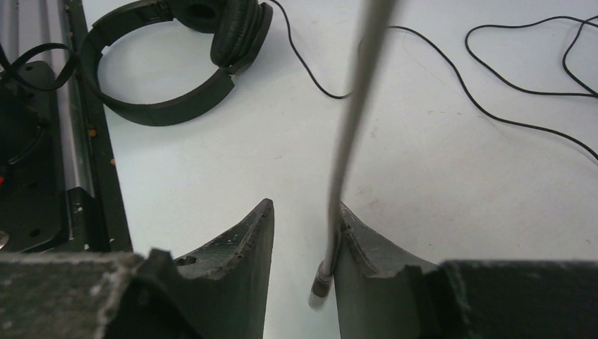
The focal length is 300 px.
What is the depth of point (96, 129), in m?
0.268
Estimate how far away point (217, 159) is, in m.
0.244
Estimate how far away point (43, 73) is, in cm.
28.3
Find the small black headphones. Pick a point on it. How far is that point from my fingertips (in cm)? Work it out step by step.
Where the fingertips would meet: pixel (299, 206), depth ≈ 14.9 cm
Small black headphones: pixel (238, 19), depth ≈ 24.8 cm
Forward = object depth - fingertip depth = 24.8 - 14.9 = 9.9 cm
Right of the fingertips ≈ -5.1 cm
Down from the fingertips ≈ -14.1 cm
Straight-line distance = sqrt(forward^2 + right^2 + down^2) = sqrt(9.9^2 + (-5.1)^2 + (-14.1)^2) = 18.0 cm
